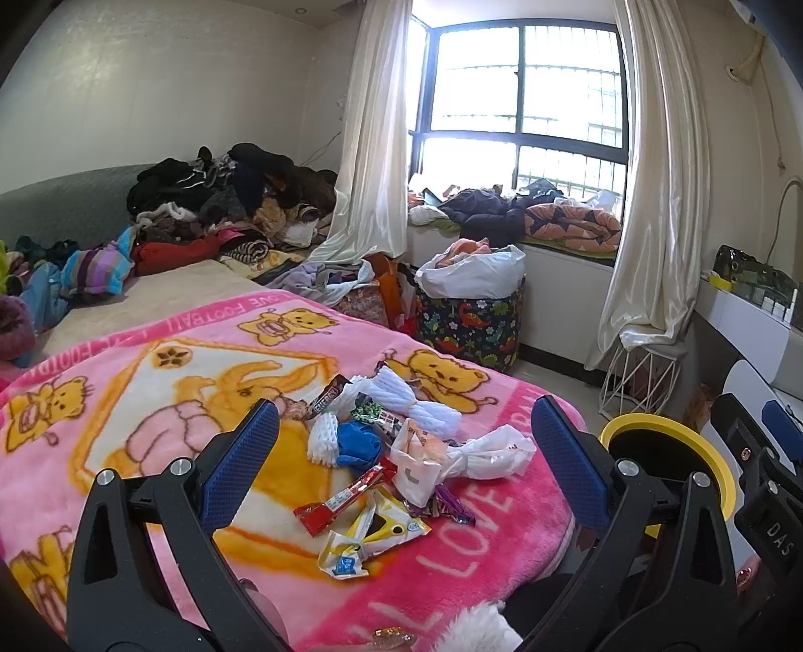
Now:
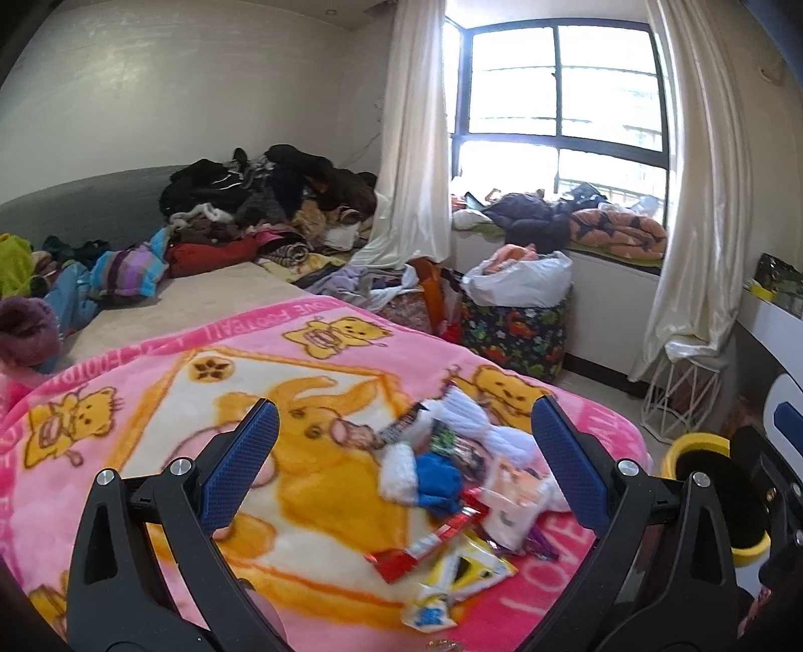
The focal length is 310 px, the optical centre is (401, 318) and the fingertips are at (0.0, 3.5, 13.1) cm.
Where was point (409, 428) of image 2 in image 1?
[335, 399]
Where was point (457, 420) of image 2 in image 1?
[385, 395]
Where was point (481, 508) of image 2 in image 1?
[388, 466]
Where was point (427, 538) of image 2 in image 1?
[342, 492]
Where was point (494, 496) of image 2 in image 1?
[400, 455]
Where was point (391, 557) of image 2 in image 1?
[312, 510]
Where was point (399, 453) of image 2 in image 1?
[325, 421]
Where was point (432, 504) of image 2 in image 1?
[351, 464]
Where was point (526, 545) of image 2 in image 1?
[440, 507]
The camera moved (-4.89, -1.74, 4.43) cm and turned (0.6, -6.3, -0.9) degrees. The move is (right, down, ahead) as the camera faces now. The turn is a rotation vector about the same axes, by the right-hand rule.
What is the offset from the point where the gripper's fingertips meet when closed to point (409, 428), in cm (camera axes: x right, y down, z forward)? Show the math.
Match in image 1: (335, 399)
Lens distortion: too large to triangulate
Depth by eye ≈ 31.4 cm
Right of the camera ≈ 0.9 cm
Down from the camera ≈ 11.6 cm
From the fingertips = (right, down, depth) − fingertips = (0.9, 11.6, 31.4) − (0.0, 3.5, 13.1) = (0.9, 8.1, 18.3) cm
Would closing now pinch that exact spot? no
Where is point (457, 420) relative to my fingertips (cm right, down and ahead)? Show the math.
Match in image 1: (385, 395)
Lens distortion: too large to triangulate
Depth by eye ≈ 36.8 cm
Right of the camera ≈ 7.1 cm
Down from the camera ≈ 12.7 cm
From the fingertips = (right, down, depth) − fingertips = (7.1, 12.7, 36.8) − (0.0, 3.5, 13.1) = (7.1, 9.2, 23.7) cm
Would closing now pinch that exact spot? no
